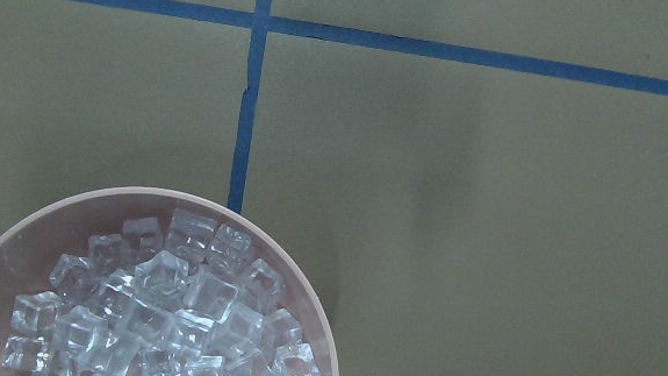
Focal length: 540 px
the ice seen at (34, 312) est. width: 0.023 meters
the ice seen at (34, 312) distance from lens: 0.312 meters
